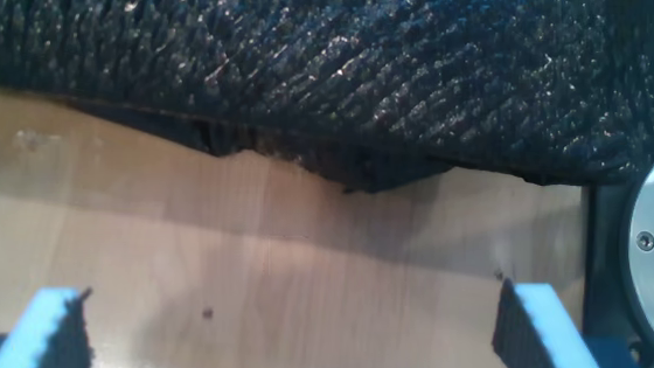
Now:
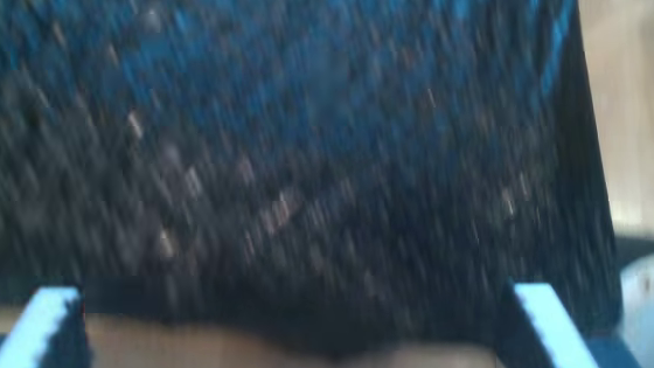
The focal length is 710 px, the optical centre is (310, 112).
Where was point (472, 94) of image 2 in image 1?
out of view
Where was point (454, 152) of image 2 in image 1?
out of view
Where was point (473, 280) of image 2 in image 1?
[507, 102]
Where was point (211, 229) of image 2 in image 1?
[253, 34]
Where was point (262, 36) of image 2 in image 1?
out of view
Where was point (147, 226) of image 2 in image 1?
[194, 27]
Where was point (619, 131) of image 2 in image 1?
out of view
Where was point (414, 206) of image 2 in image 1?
[453, 27]
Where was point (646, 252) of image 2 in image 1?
out of view
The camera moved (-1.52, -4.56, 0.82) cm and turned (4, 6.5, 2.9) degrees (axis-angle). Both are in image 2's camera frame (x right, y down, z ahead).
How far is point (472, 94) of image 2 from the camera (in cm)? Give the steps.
Same point in image 1: out of view, so can't triangulate
Depth ≈ 26.9 cm
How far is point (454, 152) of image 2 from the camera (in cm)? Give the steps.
Same point in image 1: out of view, so can't triangulate
Depth ≈ 25.6 cm
